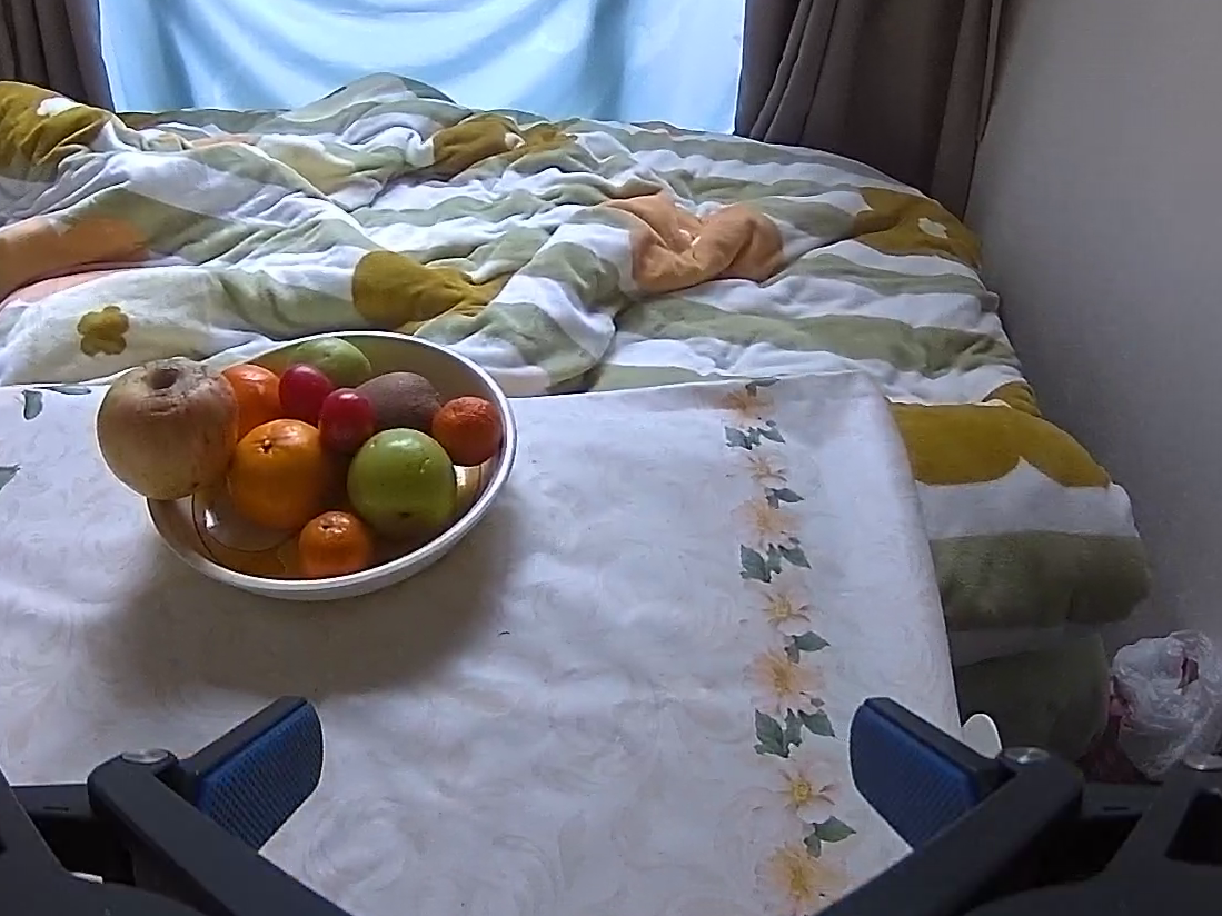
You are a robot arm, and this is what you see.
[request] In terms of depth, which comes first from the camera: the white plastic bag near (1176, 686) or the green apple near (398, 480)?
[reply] Looks like the green apple.
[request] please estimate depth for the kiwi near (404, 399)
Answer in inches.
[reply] It's roughly 16.4in from the lens.
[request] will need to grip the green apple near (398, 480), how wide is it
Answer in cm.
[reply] I'd put it at 5.1cm.
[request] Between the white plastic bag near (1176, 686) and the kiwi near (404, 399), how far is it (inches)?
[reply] Looks like 29.4in.
